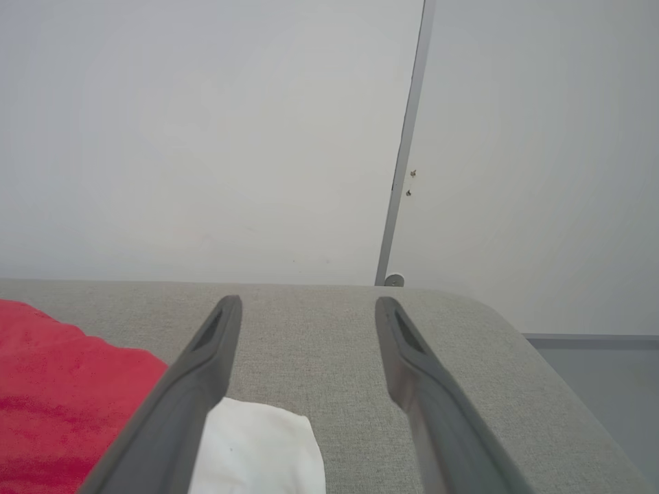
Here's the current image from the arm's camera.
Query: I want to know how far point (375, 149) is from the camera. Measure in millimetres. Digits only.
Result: 549
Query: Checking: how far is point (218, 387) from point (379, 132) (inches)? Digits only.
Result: 20.2
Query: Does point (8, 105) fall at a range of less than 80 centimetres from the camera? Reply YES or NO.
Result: YES
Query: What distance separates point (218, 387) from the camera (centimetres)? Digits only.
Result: 8.1
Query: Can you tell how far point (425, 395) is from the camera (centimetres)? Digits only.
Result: 7.5
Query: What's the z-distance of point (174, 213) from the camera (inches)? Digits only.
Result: 21.8
